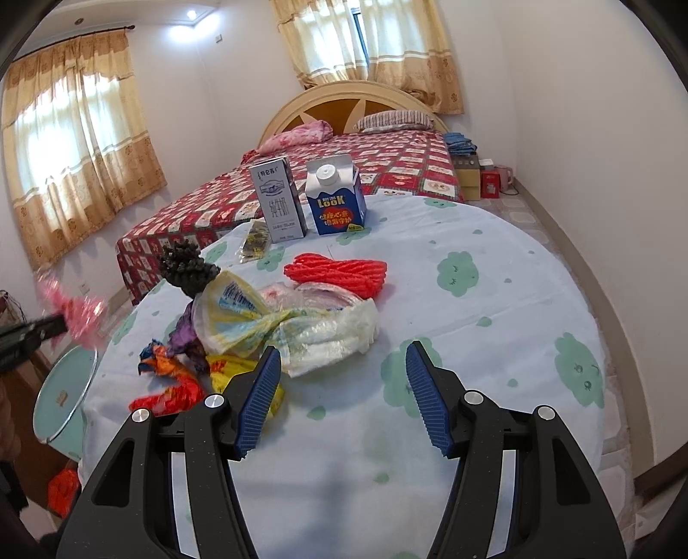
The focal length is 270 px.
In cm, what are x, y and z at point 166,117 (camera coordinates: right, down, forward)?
(-181.8, -172.4, 192.8)

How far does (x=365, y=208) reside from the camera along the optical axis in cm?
42.7

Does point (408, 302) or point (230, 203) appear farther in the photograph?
point (230, 203)

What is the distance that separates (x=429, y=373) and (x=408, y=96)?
8.272ft

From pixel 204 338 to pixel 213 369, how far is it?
25mm

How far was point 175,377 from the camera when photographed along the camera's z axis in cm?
20.5

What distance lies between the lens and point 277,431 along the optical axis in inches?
6.37

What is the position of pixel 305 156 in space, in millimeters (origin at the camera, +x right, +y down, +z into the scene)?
(-197, -718, 1387)

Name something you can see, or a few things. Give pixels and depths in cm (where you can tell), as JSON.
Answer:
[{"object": "red foam net", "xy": [340, 273]}, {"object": "round table", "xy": [495, 336], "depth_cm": 18.0}, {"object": "grey carton", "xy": [277, 200], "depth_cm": 38.7}, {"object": "blue milk carton", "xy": [336, 202], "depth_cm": 37.8}, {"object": "small dark packet", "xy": [256, 239], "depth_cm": 41.2}, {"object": "black foam net", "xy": [187, 269]}]

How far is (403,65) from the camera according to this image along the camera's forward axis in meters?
1.738

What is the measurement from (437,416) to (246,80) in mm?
3291

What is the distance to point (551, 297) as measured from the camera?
0.188m

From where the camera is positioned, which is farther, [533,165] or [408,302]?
[533,165]

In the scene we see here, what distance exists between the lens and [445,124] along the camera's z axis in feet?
6.496

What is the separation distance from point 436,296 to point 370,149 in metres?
1.087

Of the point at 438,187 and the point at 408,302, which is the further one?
the point at 438,187

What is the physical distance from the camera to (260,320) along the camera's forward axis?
0.617ft

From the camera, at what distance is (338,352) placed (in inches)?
6.78
